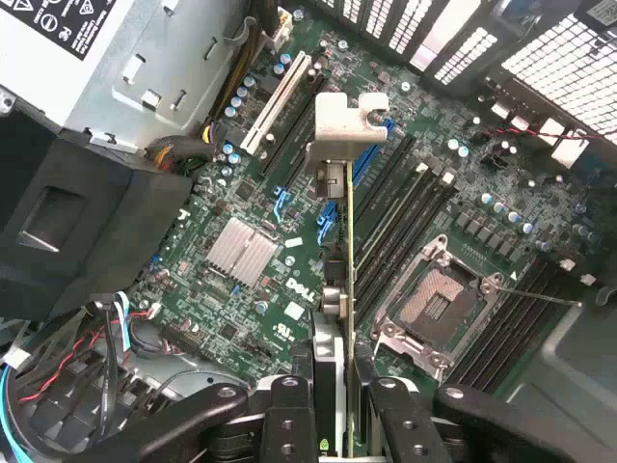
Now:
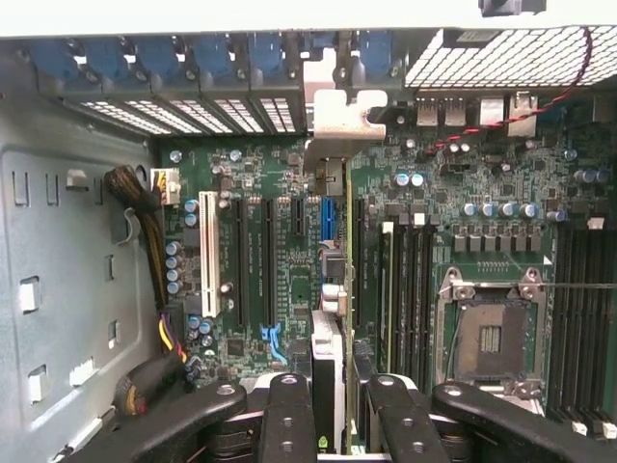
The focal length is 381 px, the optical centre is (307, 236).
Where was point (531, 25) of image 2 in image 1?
out of view
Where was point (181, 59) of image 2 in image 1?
out of view
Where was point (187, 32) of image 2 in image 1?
out of view
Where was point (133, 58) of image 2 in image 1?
out of view
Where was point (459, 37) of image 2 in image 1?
out of view
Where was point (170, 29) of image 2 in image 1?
out of view
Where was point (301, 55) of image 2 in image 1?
out of view
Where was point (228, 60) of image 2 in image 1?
out of view
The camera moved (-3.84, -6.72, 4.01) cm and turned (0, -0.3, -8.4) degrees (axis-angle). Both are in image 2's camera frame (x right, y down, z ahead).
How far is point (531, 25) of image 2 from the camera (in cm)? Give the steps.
Match in image 1: out of view, so can't triangulate
Estimated depth ~ 11.0 cm
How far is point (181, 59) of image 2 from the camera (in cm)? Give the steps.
Match in image 1: out of view, so can't triangulate
Estimated depth ~ 14.8 cm
